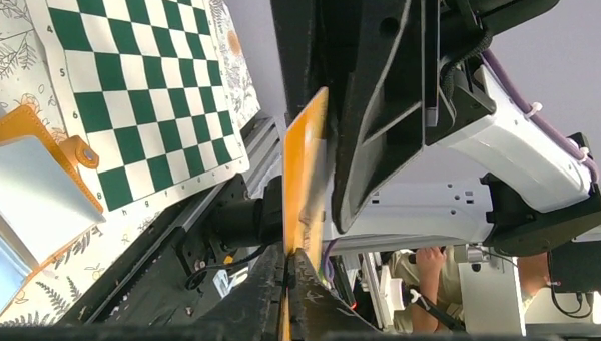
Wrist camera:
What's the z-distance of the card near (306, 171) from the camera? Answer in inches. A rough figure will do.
5 inches
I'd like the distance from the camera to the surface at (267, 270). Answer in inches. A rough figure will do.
4 inches
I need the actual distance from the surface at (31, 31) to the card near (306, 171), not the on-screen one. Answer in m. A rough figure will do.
0.33 meters
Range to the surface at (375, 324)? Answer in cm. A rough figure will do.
150 centimeters
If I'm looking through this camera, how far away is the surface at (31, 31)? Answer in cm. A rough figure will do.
35 centimeters
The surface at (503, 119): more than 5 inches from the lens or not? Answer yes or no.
yes
